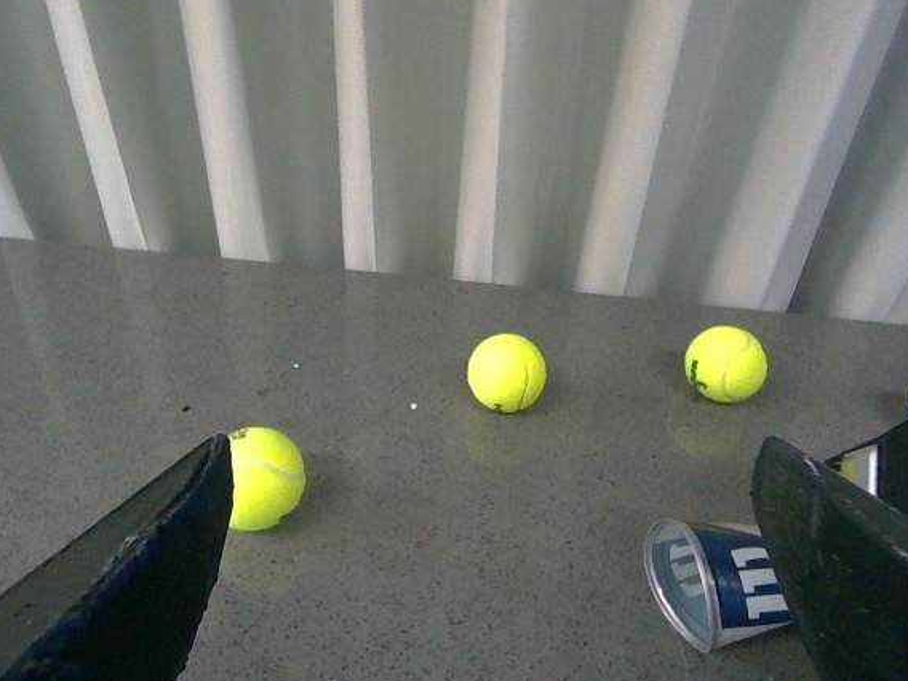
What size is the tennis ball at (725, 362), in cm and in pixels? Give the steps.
Real span ≈ 6.7 cm
Edge pixels: (725, 326), (725, 402)
Span in pixels = 402 - 326 = 76 px
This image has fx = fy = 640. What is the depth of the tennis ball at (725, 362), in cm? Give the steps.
Depth = focal length × real span / span in pixels = 640 × 6.7 / 76 = 56.4 cm
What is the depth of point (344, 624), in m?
0.374
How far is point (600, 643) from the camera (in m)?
0.372
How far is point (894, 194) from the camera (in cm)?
65.2
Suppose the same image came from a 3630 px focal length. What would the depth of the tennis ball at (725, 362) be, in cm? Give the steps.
Depth = focal length × real span / span in pixels = 3630 × 6.7 / 76 = 320.0 cm
